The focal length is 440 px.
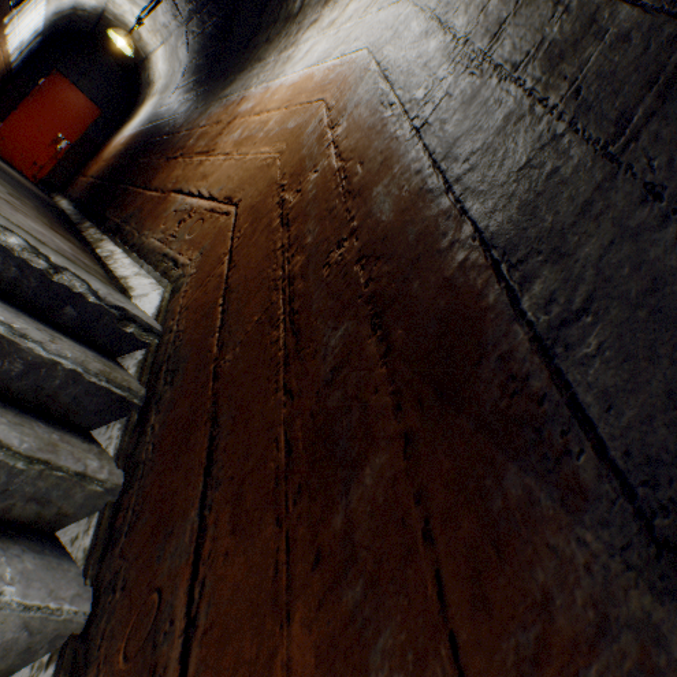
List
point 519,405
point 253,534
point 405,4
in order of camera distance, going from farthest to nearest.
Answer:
point 405,4
point 253,534
point 519,405

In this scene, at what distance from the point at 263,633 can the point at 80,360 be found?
3.24 feet

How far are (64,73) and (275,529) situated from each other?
11.3m

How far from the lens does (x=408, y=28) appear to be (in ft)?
6.09

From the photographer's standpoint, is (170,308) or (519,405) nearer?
(519,405)

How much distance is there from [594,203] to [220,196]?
70.7 inches

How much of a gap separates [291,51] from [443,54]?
1909 millimetres

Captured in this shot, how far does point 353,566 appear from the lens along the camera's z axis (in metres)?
0.69

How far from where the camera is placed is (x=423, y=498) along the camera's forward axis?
2.24 ft

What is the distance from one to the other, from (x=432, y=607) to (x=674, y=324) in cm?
51

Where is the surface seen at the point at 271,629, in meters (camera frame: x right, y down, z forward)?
(-0.11, 0.48, 0.72)

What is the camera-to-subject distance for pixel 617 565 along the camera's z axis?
499 mm

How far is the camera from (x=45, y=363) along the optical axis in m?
1.25

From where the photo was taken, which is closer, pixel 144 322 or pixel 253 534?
pixel 253 534

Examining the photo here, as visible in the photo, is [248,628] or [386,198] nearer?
[248,628]

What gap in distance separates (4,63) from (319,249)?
847 cm

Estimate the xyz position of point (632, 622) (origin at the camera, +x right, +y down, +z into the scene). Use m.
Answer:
(0.31, 0.30, 0.47)

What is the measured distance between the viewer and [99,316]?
1514 mm

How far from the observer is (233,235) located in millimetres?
1779

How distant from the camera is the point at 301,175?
1.69m

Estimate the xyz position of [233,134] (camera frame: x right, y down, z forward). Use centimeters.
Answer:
(-65, -127, 271)

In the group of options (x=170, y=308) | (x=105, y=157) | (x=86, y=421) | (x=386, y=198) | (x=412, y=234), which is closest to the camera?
(x=412, y=234)

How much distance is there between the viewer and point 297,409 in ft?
3.19
